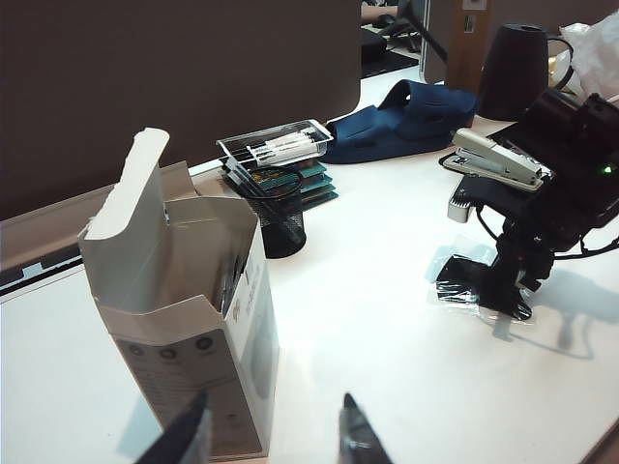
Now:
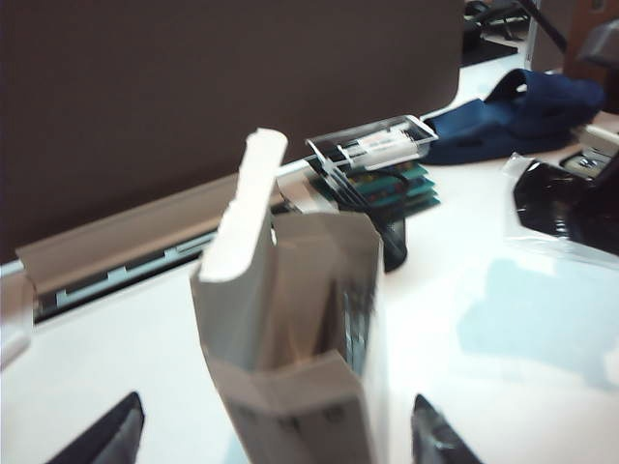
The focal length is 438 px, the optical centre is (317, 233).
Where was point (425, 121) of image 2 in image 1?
[327, 124]
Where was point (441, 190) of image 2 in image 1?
[340, 186]
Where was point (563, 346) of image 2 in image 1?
[421, 306]
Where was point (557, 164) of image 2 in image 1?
[437, 162]
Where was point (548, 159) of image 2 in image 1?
[431, 158]
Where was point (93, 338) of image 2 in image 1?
[9, 326]
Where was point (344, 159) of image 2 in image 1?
[251, 158]
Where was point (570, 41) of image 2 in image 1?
[448, 56]
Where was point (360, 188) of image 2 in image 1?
[264, 183]
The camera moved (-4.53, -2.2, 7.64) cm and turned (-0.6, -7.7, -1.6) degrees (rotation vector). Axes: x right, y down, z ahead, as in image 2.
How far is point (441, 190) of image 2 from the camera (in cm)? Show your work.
In image 1: (340, 186)
Lens distortion: small
With the camera's turn undone = (340, 186) rotated by (0.6, 7.7, 1.6) degrees = (401, 182)
Disparity in x = 401 - 441 = -40 px
Pixels from centre = 401 - 317 = 84 px
Depth = (focal length * move right - pixels from centre * move ahead) / disparity = (438 * (-4.53) - 84 * 7.64) / (-40) = (-1984.14 - 641.76) / (-40) = -2625.9 / (-40) = 65.6 cm
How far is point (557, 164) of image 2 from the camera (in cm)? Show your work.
In image 1: (437, 162)
Lens distortion: small
With the camera's turn undone = (437, 162) rotated by (0.6, 7.7, 1.6) degrees = (506, 158)
Disparity in x = 506 - 557 = -51 px
Pixels from centre = 506 - 317 = 189 px
Depth = (focal length * move right - pixels from centre * move ahead) / disparity = (438 * (-4.53) - 189 * 7.64) / (-51) = (-1984.14 - 1443.96) / (-51) = -3428.1 / (-51) = 67.2 cm
